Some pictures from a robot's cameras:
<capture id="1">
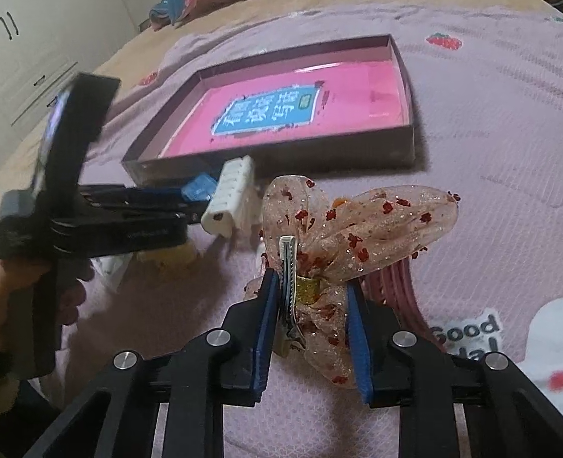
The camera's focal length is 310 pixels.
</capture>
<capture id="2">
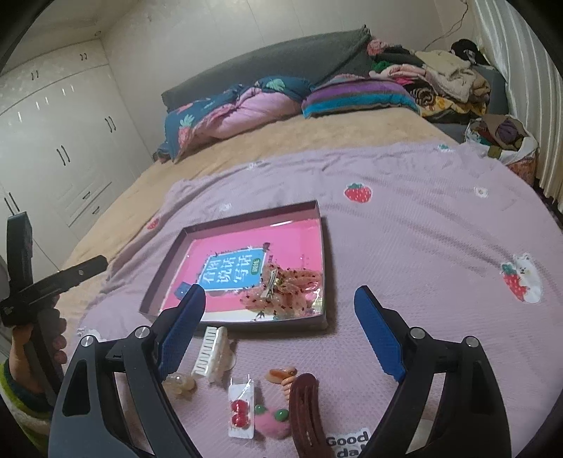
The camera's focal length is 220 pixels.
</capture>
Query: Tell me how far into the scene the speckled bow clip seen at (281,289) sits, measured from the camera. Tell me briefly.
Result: Close to 0.268 m.
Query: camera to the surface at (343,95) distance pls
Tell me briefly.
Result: Approximately 0.910 m.
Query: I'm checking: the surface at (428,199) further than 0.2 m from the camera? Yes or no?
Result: yes
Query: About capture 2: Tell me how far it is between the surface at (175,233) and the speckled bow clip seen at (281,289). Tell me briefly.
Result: Estimated: 0.354 m.
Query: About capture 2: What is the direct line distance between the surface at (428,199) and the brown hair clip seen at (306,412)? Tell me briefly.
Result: 0.392 m or so.
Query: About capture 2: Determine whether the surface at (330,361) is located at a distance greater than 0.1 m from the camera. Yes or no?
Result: yes
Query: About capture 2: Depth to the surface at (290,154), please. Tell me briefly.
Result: Roughly 0.678 m from the viewpoint.
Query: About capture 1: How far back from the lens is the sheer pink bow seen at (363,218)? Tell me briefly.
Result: Roughly 0.127 m.
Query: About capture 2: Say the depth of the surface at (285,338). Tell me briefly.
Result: Approximately 0.245 m.
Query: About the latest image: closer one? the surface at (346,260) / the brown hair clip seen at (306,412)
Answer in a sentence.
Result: The brown hair clip seen at (306,412) sits closer.
